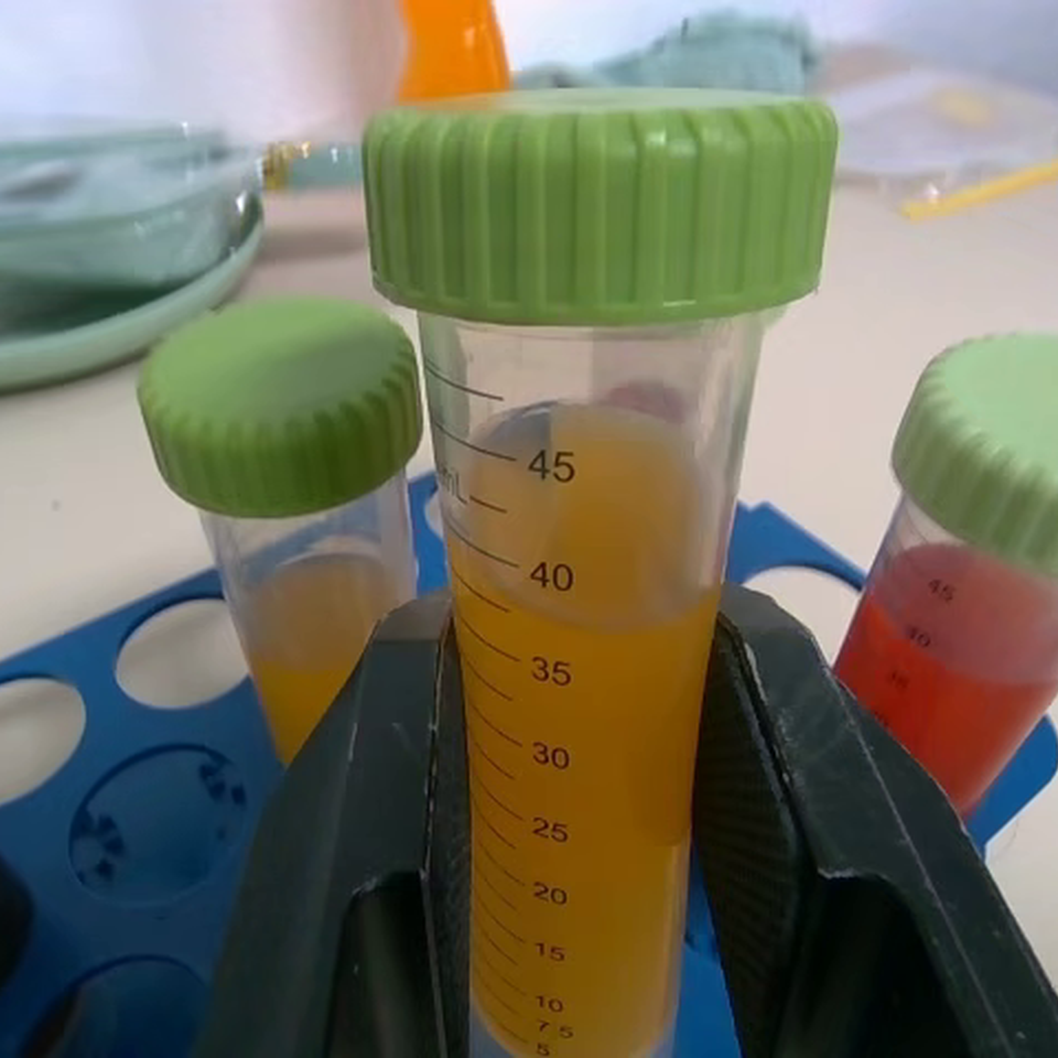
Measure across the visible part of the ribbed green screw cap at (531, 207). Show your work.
Real span ≈ 3.2 cm
Edge pixels: (369, 207), (827, 207)
Apparent span = 827 - 369 = 458 px
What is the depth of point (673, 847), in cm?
8.5
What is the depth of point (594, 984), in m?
0.091
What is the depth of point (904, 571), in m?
0.109
